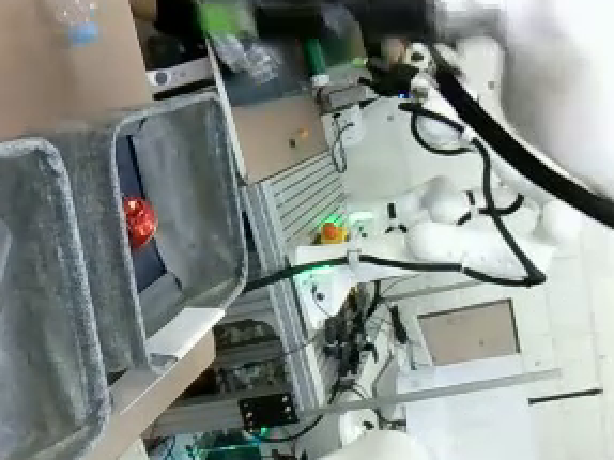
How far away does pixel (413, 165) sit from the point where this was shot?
3.10 metres.

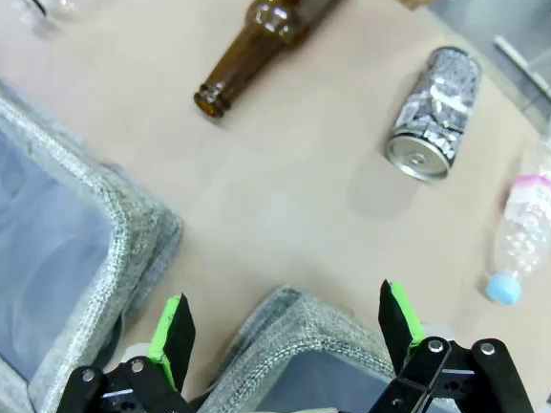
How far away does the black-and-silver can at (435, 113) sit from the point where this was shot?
0.24 metres.

